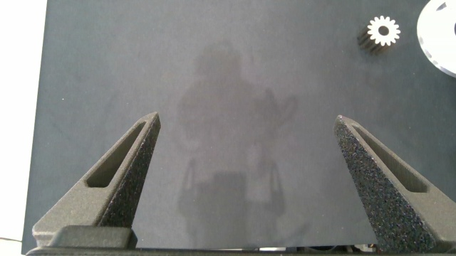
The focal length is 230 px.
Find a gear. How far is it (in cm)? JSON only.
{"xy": [377, 38], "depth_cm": 29.8}
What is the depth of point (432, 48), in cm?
31.9
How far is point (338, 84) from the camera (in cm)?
31.6
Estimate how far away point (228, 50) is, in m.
0.32
